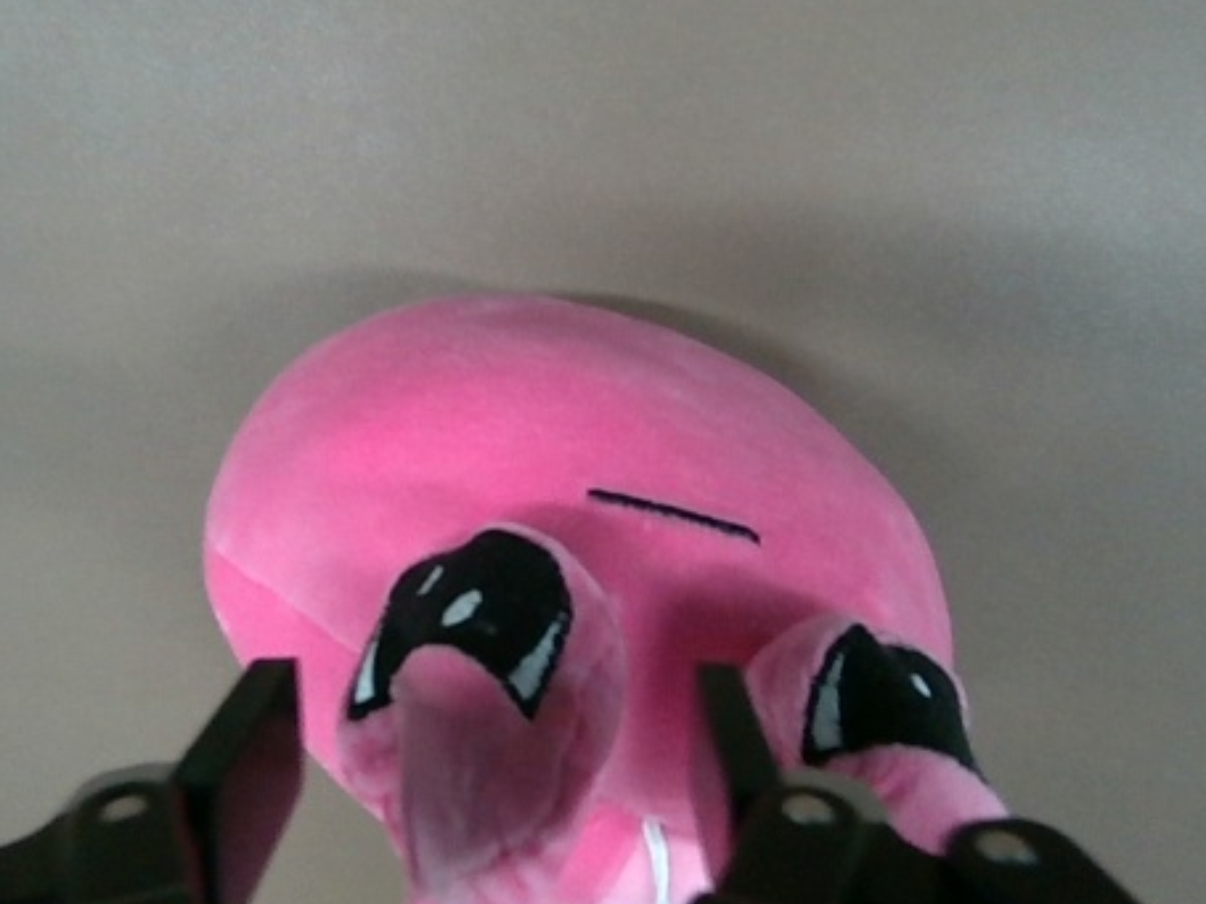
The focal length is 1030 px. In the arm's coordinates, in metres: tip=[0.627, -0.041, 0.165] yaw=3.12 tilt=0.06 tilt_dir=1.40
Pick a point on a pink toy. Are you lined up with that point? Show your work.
Pink toy: pixel (499, 512)
Going straight down, the gripper lands at: (492, 747)
Error right in the image ~ 0.000 m
Error up in the image ~ 0.029 m
Image right, in the arm's axes = (cos(yaw), sin(yaw)) = (cos(3.12), sin(3.12)) = (-1.000, 0.022)
Image up, in the arm's axes = (-sin(yaw), cos(yaw)) = (-0.022, -1.000)
Move = error right * image right + error up * image up = 0.000 * (-1.000, 0.022) + 0.029 * (-0.022, -1.000) = (-0.001, -0.029) m
Target = tip + move = (0.627, -0.041) + (-0.001, -0.029) = (0.626, -0.070) m
Distance to move = sqrt((-0.001)**2 + (-0.029)**2) = 0.029 m
Lined up (within 0.02 m)? 0.029 >= 0.02, so no
